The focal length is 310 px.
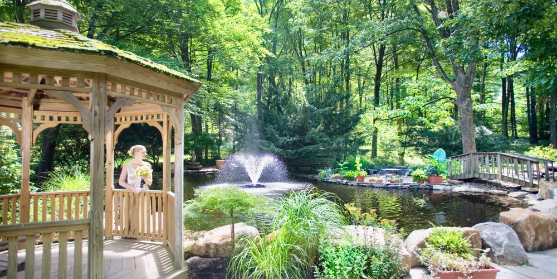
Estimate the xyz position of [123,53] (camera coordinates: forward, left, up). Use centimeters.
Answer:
(335, 166, 92)

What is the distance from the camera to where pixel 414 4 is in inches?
584

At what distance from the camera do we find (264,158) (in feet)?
66.1

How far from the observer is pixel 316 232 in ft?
14.0

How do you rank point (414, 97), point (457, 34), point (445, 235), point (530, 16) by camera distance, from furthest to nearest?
point (414, 97)
point (457, 34)
point (530, 16)
point (445, 235)

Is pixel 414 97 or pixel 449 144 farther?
pixel 449 144

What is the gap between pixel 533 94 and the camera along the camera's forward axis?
1869cm

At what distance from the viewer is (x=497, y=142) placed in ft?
60.8

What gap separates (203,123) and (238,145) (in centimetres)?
1287

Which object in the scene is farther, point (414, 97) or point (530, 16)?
point (414, 97)

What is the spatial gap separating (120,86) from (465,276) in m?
4.58

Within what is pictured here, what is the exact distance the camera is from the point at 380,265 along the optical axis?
12.7 feet

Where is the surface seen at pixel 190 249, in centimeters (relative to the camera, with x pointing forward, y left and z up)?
(522, 146, -183)

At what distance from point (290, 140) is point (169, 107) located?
15.9 metres

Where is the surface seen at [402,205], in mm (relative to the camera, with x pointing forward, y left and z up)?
(9484, -3776, -2002)

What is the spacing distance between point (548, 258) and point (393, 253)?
9.03 feet

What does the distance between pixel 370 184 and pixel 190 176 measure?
993 centimetres

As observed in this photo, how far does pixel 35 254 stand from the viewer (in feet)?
14.7

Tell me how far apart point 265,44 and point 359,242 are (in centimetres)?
2312

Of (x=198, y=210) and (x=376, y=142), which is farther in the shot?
(x=376, y=142)

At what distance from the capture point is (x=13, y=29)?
315 cm

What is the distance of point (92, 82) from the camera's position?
3113 millimetres

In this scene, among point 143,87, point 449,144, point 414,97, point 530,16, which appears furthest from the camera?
point 449,144
